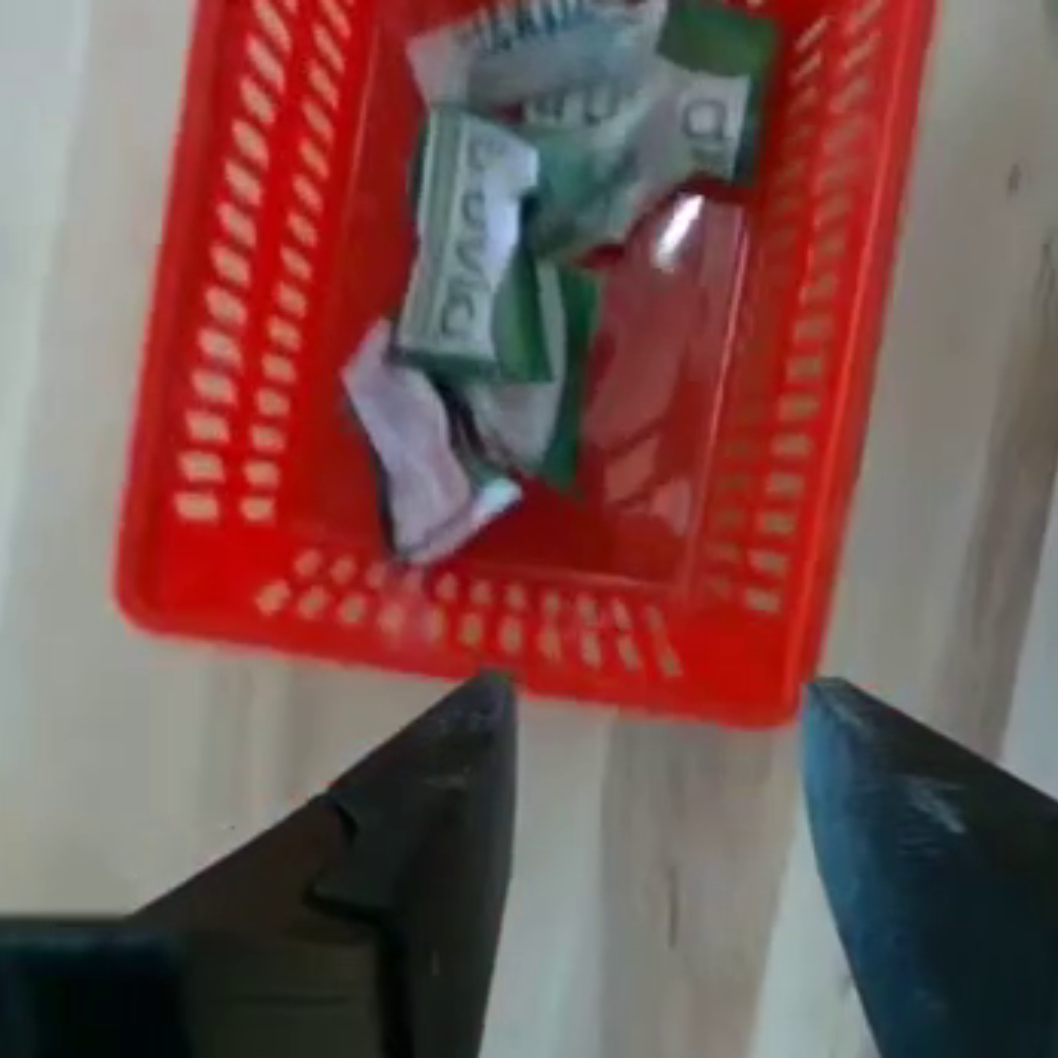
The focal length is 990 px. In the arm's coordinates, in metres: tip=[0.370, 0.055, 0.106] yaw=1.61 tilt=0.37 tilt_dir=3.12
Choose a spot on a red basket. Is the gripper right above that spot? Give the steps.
Red basket: at (641, 589)
Where the gripper would land: (640, 680)
Gap right in the image ≈ 0.005 m
Gap up in the image ≈ 0.015 m
Image right, in the arm's axes = (cos(yaw), sin(yaw)) = (cos(1.61), sin(1.61)) = (-0.039, 0.999)
Image up, in the arm's axes = (-sin(yaw), cos(yaw)) = (-0.999, -0.039)
Move = gap right × image right + gap up × image up = 0.005 × (-0.039, 0.999) + 0.015 × (-0.999, -0.039) = (-0.015, 0.004) m
Target = tip + move = (0.370, 0.055) + (-0.015, 0.004) = (0.355, 0.059) m
Distance to move = √((-0.015)² + 0.004²) = 0.016 m
Lined up (within 0.02 m)? 0.016 < 0.02, so yes
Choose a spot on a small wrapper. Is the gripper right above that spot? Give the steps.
Small wrapper: at (443, 489)
Where the gripper would land: (640, 680)
Gap right in the image ≈ -0.037 m
Gap up in the image ≈ 0.035 m
Image right, in the arm's axes = (cos(yaw), sin(yaw)) = (cos(1.61), sin(1.61)) = (-0.039, 0.999)
Image up, in the arm's axes = (-sin(yaw), cos(yaw)) = (-0.999, -0.039)
Move = gap right × image right + gap up × image up = -0.037 × (-0.039, 0.999) + 0.035 × (-0.999, -0.039) = (-0.034, -0.038) m
Target = tip + move = (0.370, 0.055) + (-0.034, -0.038) = (0.336, 0.017) m
Distance to move = √((-0.034)² + (-0.038)²) = 0.051 m
Lined up (within 0.02 m)? 0.051 ≥ 0.02, so no
